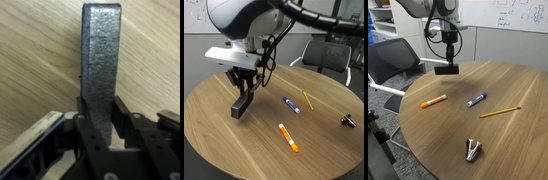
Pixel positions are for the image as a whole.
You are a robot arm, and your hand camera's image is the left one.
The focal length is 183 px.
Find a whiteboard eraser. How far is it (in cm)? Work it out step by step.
Location: (101, 50)
Endpoints: (80, 72), (116, 74)
Apparent size = sqrt((116 - 80)^2 + (74 - 72)^2) = 36 px
True size ≈ 3.1 cm
Depth = focal length * true size / apparent size = 183 * 3.1 / 36 = 15.8 cm
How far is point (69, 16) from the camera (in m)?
0.235
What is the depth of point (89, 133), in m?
0.101
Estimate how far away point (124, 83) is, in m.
0.271
